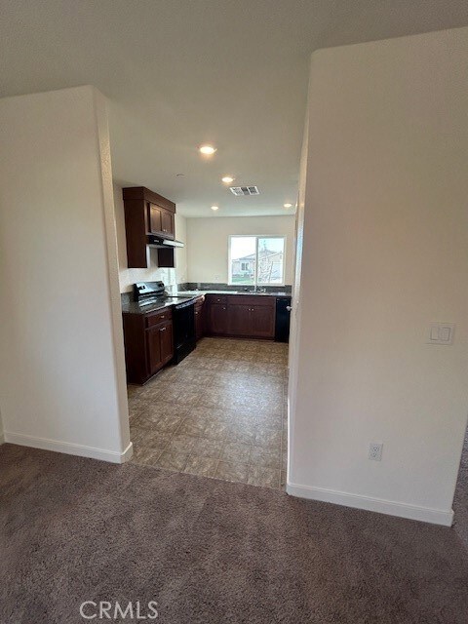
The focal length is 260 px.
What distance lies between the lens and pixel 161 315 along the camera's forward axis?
135 inches

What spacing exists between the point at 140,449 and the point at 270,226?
4738mm

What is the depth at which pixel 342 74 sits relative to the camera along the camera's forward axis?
50.8 inches

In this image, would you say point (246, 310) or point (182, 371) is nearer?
point (182, 371)

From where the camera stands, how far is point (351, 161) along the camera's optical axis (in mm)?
1339

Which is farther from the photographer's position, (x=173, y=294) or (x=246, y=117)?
(x=173, y=294)

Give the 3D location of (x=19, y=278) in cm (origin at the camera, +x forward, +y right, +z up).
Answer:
(189, -158, 25)

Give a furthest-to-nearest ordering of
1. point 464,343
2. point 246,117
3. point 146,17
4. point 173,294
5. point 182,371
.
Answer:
point 173,294
point 182,371
point 246,117
point 464,343
point 146,17

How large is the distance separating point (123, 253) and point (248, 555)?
137 inches

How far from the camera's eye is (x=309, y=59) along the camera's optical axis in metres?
1.34

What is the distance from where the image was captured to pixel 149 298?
4.04 meters

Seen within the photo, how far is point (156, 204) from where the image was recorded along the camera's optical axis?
12.5 ft

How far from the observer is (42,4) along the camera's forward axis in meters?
1.07

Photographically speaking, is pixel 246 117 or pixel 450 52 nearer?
pixel 450 52

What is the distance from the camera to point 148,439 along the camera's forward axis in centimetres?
226

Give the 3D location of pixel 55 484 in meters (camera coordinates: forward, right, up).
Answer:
(1.78, -1.23, -1.19)

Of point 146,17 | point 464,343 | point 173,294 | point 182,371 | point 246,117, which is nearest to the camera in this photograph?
point 146,17

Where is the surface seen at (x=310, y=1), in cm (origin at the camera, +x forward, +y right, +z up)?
(103, 31, 124)

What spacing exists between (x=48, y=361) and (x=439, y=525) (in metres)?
2.80

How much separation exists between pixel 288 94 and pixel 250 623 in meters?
2.75

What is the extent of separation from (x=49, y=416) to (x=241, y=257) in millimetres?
4516

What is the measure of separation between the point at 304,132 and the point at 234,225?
151 inches

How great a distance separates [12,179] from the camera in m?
1.78
